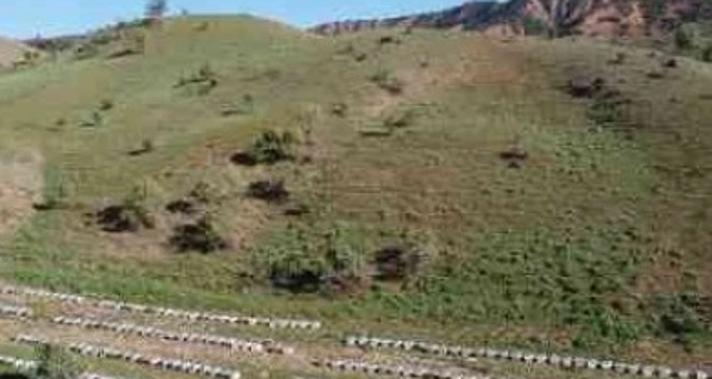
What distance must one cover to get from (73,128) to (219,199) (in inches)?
814

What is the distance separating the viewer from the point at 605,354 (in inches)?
1587

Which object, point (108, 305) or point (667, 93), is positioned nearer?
point (108, 305)

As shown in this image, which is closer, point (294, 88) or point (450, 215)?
point (450, 215)

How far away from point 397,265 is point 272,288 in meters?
5.66

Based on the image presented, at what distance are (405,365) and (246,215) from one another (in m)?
19.4

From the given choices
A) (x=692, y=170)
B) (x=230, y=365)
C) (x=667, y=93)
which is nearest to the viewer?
(x=230, y=365)

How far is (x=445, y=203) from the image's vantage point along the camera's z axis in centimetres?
5566

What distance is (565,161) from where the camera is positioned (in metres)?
59.4

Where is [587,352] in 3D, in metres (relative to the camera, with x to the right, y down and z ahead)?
(8.37, 5.90, 40.58)

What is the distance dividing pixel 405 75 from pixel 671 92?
17950 millimetres

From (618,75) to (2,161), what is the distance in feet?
127

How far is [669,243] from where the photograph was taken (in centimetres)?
4870

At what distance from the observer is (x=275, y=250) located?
2085 inches

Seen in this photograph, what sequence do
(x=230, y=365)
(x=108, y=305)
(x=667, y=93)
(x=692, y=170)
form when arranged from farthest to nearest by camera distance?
(x=667, y=93) → (x=692, y=170) → (x=108, y=305) → (x=230, y=365)

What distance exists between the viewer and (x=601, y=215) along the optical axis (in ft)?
172

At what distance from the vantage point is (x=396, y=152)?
62.9m

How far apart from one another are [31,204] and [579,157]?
29796 mm

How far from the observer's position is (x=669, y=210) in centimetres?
5197

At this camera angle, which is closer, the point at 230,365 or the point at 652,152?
the point at 230,365

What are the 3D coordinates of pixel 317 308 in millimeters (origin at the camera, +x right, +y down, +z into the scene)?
(-1588, 4948, 46485)

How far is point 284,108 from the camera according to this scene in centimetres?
7140

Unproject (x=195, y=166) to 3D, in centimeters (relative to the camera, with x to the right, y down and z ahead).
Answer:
(-899, -128, 6278)
